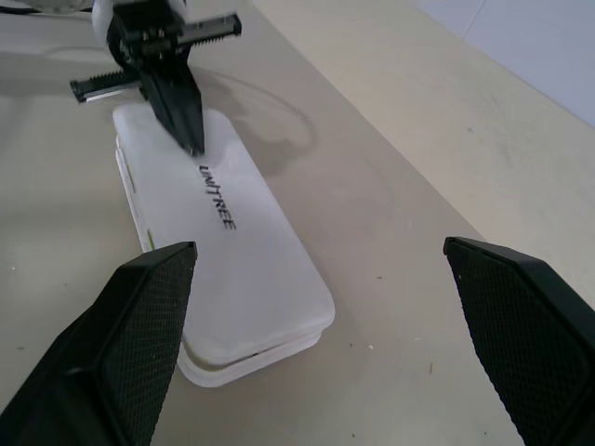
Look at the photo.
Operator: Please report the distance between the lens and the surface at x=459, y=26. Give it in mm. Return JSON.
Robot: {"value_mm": 657}
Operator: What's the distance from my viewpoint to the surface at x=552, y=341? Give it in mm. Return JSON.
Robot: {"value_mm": 62}
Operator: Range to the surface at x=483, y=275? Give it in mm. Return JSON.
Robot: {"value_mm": 83}
